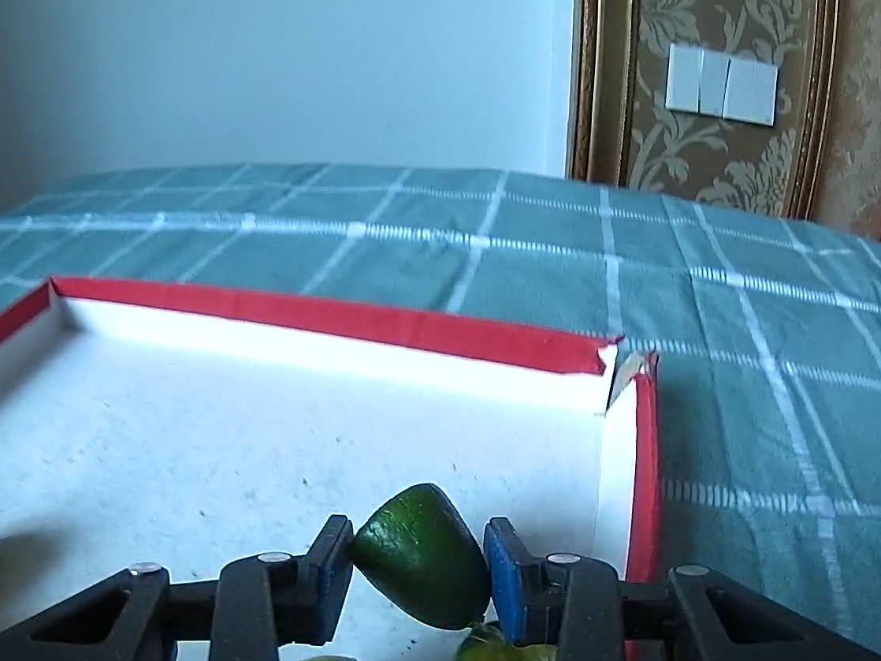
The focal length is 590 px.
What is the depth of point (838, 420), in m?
0.25
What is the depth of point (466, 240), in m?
0.40
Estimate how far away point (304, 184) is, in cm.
52.7
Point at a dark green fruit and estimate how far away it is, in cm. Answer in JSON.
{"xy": [417, 552], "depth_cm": 12.4}
